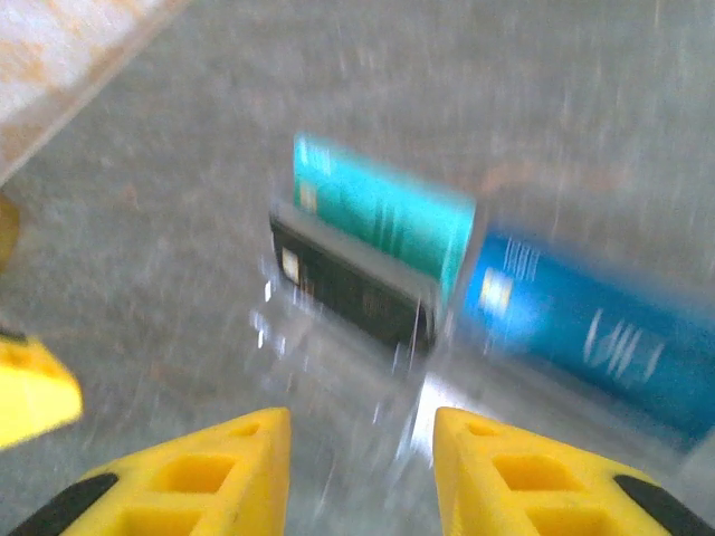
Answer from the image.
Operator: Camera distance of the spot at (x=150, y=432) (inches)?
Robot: 11.1 in
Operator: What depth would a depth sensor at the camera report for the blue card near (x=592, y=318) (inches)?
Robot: 5.4 in
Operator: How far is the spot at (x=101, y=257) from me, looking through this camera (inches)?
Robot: 14.4 in
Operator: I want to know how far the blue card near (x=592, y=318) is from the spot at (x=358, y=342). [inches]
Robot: 4.1 in
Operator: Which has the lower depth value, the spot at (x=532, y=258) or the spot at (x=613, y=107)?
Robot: The spot at (x=532, y=258)
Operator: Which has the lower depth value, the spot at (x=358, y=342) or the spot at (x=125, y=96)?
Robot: The spot at (x=358, y=342)
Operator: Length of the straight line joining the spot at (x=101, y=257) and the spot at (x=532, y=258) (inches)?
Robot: 14.0 in
